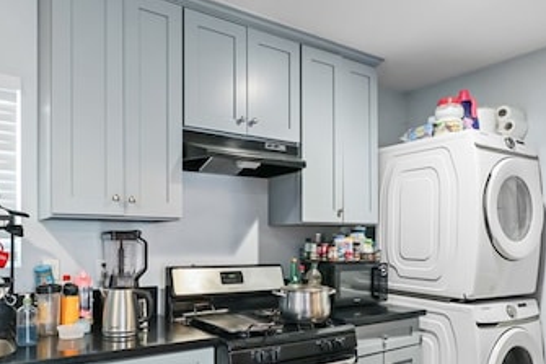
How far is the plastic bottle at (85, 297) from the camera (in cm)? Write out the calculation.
Opposite edges: (82, 269), (89, 318)
Real size ≈ 23.4 cm
Apparent size = √((89 − 82)² + (318 − 269)²) = 49 px
Focal length ≈ 430 px
Depth = focal length × real size / apparent size = 430 × 23.4 / 49 = 205.3 cm
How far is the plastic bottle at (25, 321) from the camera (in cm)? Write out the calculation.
Opposite edges: (26, 294), (26, 347)
Real size ≈ 20.8 cm
Apparent size = 347 − 294 = 53 px
Depth = focal length × real size / apparent size = 430 × 20.8 / 53 = 168.8 cm
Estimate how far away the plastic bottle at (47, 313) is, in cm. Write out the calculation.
Opposite edges: (48, 284), (48, 336)
Real size ≈ 22.7 cm
Apparent size = 336 − 284 = 52 px
Depth = focal length × real size / apparent size = 430 × 22.7 / 52 = 187.7 cm
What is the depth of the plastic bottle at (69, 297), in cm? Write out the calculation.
Opposite edges: (69, 276), (67, 325)
Real size ≈ 21.2 cm
Apparent size = √((69 − 67)² + (325 − 276)²) = 49 px
Depth = focal length × real size / apparent size = 430 × 21.2 / 49 = 186.0 cm
